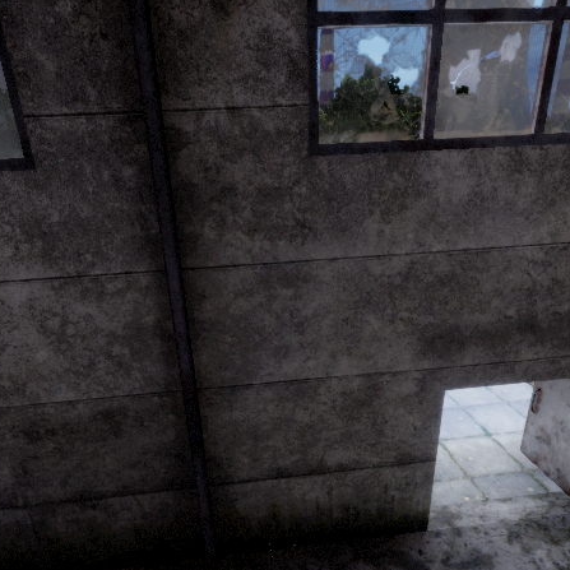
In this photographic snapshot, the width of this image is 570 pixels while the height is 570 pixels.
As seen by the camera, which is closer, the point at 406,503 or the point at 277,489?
the point at 277,489

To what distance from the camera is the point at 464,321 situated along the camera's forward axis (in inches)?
181

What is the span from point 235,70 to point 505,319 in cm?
374

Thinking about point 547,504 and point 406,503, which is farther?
point 547,504

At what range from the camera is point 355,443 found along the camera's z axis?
4796 mm

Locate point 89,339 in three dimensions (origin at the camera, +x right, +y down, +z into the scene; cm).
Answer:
(-199, 57, 402)

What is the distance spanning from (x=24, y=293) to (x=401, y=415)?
14.0 ft

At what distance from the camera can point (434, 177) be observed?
414 centimetres

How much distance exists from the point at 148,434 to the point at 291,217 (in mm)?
2833

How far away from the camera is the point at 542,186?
4.32 m

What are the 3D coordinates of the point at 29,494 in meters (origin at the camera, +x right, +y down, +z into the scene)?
(-2.96, 2.43, 4.34)

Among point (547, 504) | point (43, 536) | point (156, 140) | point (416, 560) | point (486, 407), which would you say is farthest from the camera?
point (486, 407)

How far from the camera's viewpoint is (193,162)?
3778 mm

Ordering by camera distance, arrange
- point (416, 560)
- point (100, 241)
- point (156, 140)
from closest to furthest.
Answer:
point (156, 140) < point (100, 241) < point (416, 560)

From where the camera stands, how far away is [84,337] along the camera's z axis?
4002 millimetres

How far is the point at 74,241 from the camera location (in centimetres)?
378

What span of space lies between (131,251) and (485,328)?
152 inches

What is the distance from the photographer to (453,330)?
15.1ft

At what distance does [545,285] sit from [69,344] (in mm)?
5082

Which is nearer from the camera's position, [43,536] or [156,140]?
[156,140]

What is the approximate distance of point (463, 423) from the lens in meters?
7.93

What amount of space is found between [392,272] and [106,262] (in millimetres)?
2839

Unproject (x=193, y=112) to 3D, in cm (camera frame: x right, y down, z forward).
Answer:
(-80, -145, 369)
